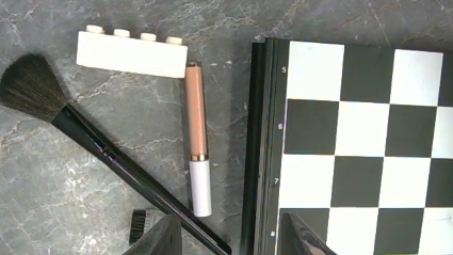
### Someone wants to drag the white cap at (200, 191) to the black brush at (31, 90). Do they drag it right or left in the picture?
left

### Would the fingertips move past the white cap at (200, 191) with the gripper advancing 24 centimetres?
yes

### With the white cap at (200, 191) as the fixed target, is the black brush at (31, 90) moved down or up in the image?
down

